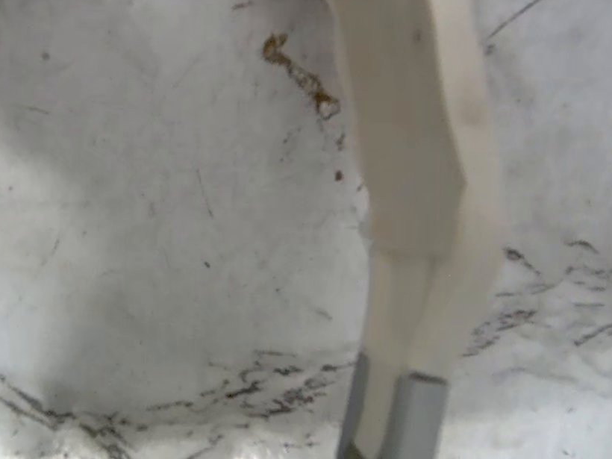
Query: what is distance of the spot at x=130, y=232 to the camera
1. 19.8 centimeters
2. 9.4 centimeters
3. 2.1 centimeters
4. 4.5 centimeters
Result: 2
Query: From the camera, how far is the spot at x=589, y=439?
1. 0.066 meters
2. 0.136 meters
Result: 2
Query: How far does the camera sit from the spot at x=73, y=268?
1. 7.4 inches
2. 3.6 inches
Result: 2
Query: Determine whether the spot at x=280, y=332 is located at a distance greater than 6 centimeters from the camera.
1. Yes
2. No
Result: 1
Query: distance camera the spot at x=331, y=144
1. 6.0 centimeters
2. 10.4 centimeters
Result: 2
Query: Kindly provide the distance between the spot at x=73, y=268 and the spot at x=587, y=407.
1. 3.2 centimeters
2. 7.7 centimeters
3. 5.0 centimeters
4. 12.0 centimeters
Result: 4
